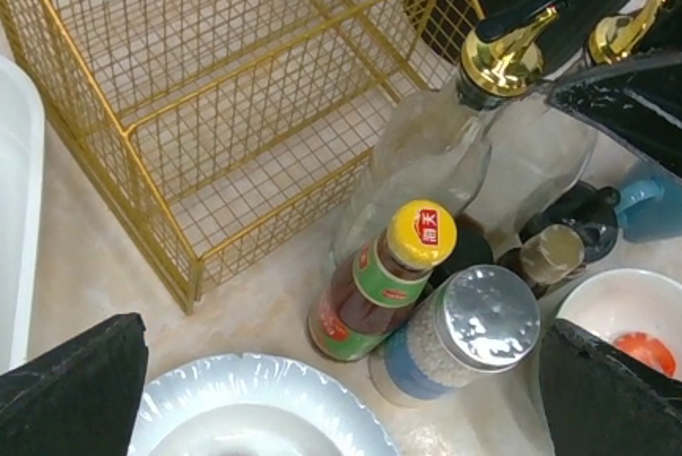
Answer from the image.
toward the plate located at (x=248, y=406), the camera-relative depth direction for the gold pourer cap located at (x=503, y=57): farther
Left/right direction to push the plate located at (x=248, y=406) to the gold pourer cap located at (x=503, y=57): right.
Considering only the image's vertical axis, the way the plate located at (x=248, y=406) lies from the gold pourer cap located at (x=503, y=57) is down.
